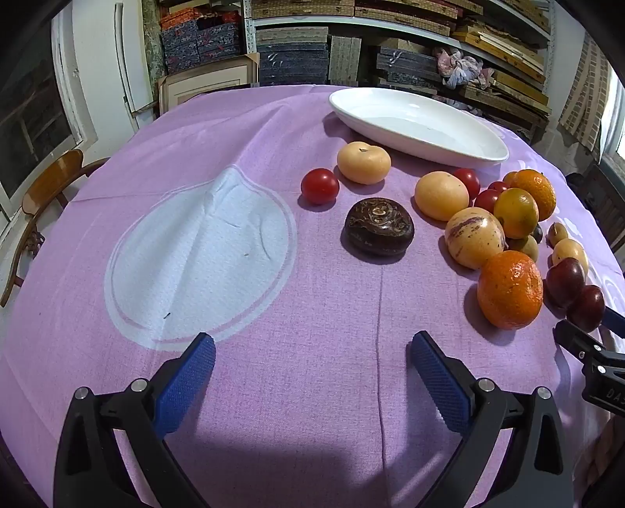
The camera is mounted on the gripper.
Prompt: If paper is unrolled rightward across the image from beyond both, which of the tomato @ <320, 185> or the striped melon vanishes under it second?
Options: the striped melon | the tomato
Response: the striped melon

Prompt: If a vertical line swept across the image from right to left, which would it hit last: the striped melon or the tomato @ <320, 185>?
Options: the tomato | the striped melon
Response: the tomato

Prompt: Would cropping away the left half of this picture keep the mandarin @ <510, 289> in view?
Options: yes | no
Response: yes

